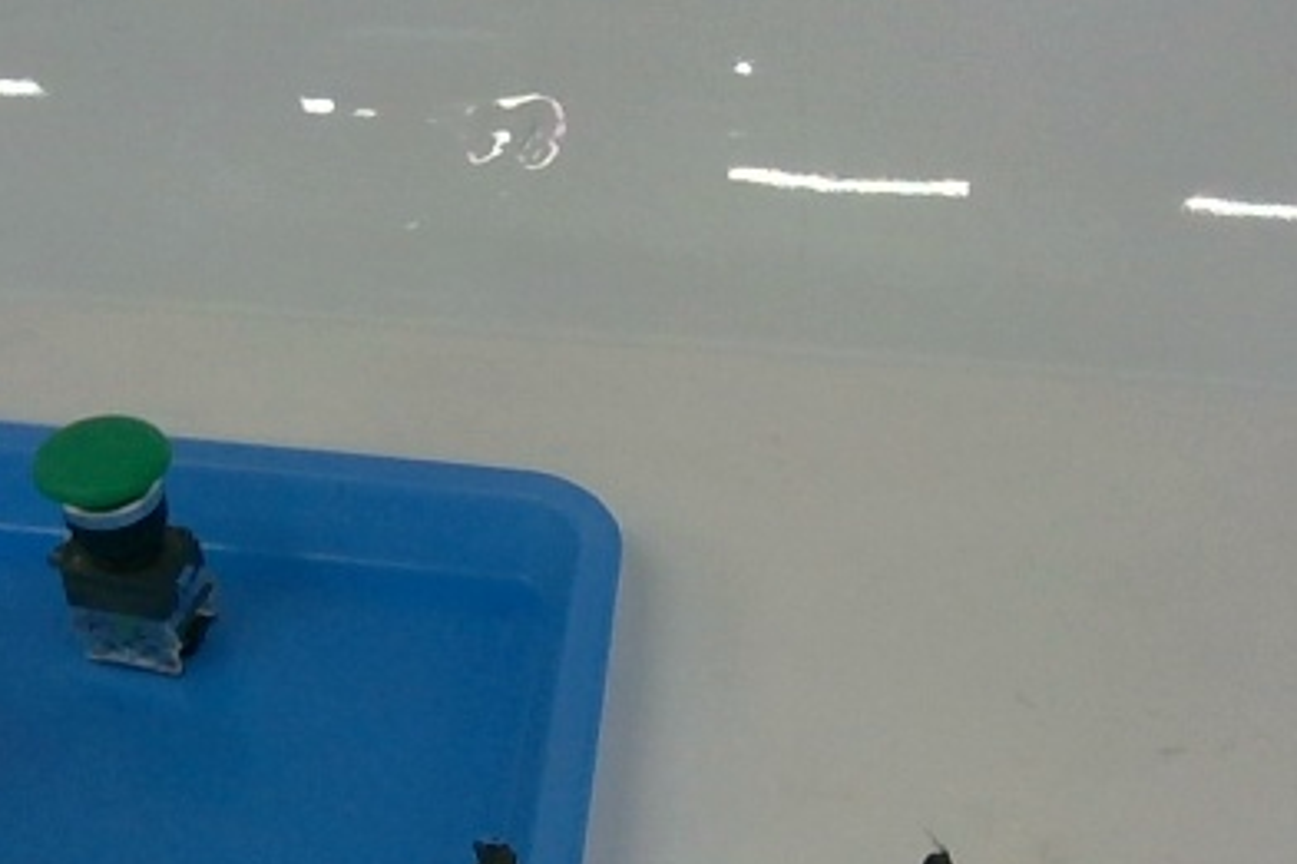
<question>Width of the green button at pixel (x=100, y=461) please. I need it in cm. Number only.</question>
<answer>3.9</answer>
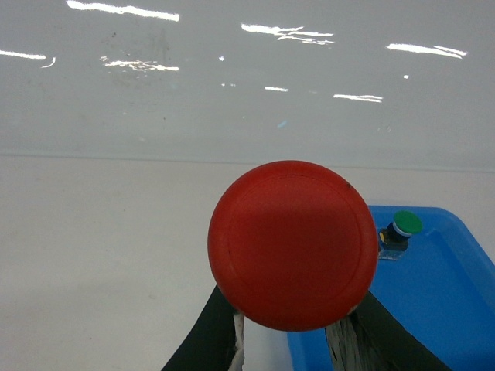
<question>Width of the smooth round red-capped button at pixel (x=292, y=241) please. I need it in cm. Number only.</question>
<answer>3.7</answer>
